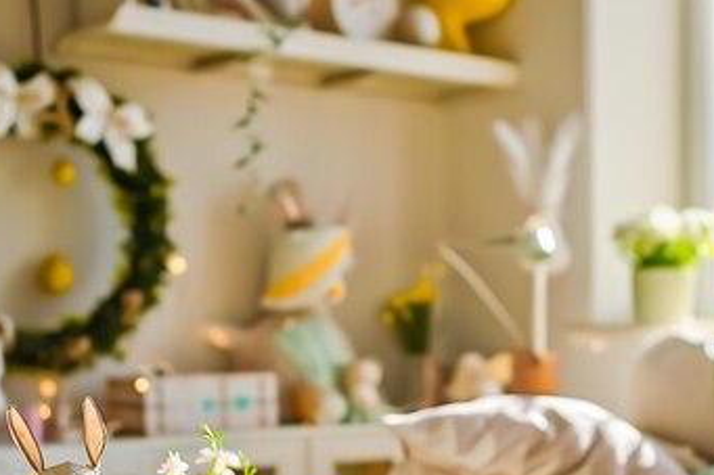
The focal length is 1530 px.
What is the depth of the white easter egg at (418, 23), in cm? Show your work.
Endpoints: (395, 28), (441, 28)
Actual size ≈ 11.3 cm
Size in the image = 441 − 395 = 46 px
Depth = focal length × actual size / size in the image = 1530 × 11.3 / 46 = 375.8 cm
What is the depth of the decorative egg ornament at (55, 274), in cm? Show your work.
Endpoints: (55, 253), (54, 296)
Actual size ≈ 9.4 cm
Size in the image = √((55 − 54)² + (296 − 253)²) = 43 px
Depth = focal length × actual size / size in the image = 1530 × 9.4 / 43 = 334.5 cm
